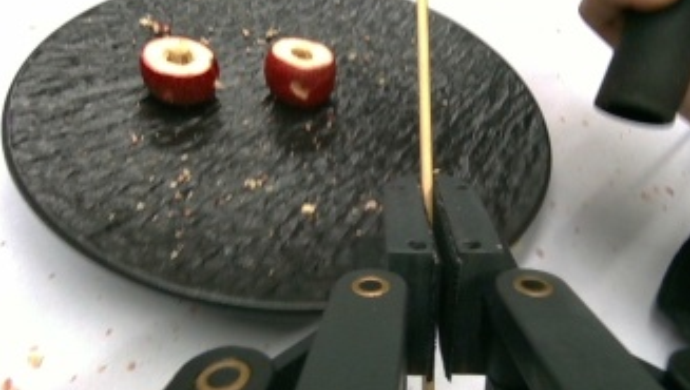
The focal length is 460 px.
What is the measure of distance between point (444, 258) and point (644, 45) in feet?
0.33

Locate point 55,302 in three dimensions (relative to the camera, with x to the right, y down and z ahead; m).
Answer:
(-0.085, 0.032, 0.141)

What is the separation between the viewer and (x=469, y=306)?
0.08 m

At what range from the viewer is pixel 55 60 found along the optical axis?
0.602 ft

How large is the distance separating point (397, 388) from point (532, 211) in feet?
0.41

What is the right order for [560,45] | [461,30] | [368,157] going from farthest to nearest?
[560,45] → [461,30] → [368,157]

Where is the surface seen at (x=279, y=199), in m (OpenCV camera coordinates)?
(-0.023, 0.001, 0.164)

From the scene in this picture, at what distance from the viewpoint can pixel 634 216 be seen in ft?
0.64

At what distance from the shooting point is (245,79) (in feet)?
0.69

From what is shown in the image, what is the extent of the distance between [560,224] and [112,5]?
0.22m

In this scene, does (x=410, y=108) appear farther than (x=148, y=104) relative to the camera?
Yes

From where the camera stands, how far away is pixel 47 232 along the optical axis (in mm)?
157

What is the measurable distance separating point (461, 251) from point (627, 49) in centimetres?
10.3

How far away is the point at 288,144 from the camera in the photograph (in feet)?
0.61

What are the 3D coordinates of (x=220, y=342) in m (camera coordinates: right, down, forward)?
(-0.036, 0.044, 0.138)

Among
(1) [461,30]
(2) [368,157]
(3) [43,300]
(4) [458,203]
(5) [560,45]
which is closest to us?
(4) [458,203]

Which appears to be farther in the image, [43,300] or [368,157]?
[368,157]

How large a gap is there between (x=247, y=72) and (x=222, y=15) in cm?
4.2

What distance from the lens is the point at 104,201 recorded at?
0.14m

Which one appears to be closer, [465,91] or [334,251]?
[334,251]

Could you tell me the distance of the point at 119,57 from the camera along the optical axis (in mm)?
198

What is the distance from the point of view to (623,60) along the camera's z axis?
0.13 meters

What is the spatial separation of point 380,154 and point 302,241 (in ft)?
0.19
